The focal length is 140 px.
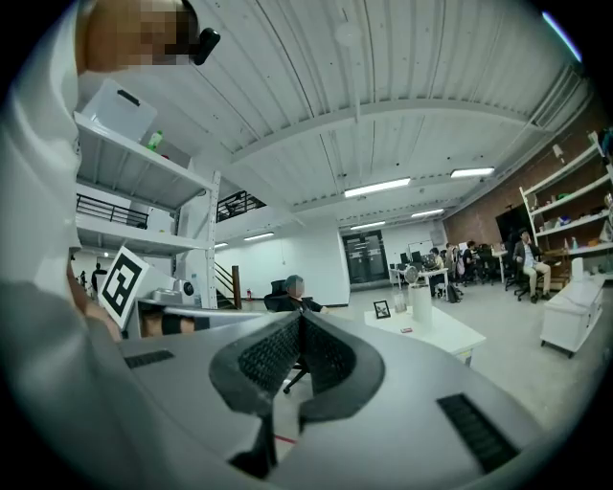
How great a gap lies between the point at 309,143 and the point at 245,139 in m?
0.86

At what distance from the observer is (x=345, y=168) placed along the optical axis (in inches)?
93.84

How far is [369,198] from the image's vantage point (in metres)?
3.65

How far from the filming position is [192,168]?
125.9 cm

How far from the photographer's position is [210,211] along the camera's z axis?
2.823 feet

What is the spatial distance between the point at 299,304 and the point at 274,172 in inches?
83.48

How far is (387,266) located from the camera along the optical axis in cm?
516.6

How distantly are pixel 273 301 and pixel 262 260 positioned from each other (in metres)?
3.86

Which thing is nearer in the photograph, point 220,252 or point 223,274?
point 223,274

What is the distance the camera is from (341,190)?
10.284 ft

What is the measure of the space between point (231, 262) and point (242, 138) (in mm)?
5063

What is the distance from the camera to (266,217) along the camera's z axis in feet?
13.46

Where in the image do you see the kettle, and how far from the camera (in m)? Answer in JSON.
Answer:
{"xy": [421, 300], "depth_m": 0.772}

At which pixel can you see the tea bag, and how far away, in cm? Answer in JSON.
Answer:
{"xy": [405, 329], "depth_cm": 72.1}

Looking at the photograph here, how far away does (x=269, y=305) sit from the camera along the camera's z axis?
4.787 feet

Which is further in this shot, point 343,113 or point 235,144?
point 235,144

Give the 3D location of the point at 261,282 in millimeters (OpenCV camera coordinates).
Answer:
(-1581, 1444, 5055)

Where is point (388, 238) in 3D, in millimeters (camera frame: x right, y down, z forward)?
(3332, -176, 5284)
